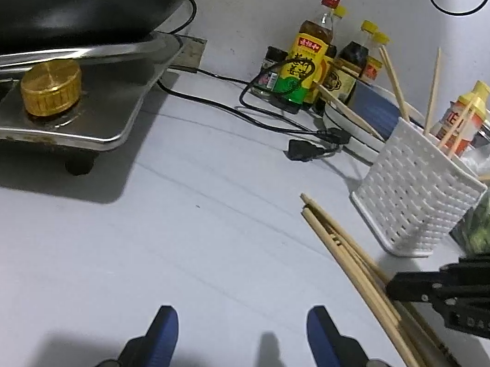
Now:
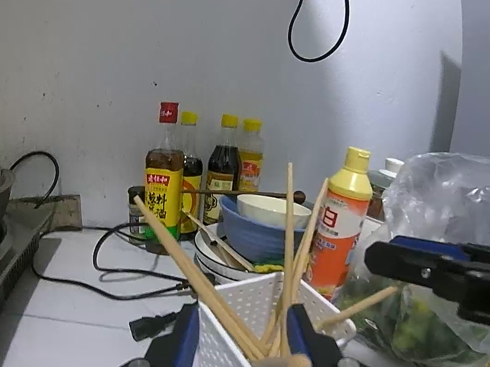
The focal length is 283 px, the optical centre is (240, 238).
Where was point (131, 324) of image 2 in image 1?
[291, 142]
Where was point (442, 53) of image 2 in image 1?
out of view
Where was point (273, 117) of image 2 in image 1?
[395, 41]
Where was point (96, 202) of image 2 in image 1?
[221, 52]
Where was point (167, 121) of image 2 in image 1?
[328, 4]
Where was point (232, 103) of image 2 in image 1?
[369, 16]
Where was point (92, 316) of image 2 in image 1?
[241, 131]
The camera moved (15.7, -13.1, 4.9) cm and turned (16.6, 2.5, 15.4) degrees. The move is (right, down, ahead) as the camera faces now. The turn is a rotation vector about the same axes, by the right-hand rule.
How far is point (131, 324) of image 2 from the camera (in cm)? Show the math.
Match in image 1: (291, 142)
Lens distortion: too large to triangulate
Depth: about 30.5 cm
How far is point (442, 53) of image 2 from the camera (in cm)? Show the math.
Match in image 1: out of view, so can't triangulate
Depth: about 59.5 cm
